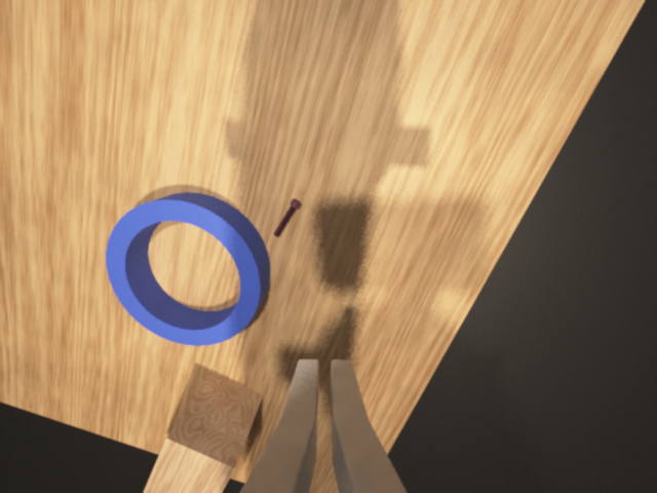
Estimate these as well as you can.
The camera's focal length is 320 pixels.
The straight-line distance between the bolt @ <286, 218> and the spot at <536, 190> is 149mm.
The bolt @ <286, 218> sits 205mm from the camera.
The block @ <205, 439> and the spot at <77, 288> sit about 149mm from each other.
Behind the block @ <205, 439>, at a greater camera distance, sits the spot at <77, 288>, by 32mm.
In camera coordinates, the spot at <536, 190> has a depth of 188mm.
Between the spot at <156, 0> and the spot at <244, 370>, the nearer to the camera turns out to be the spot at <156, 0>.
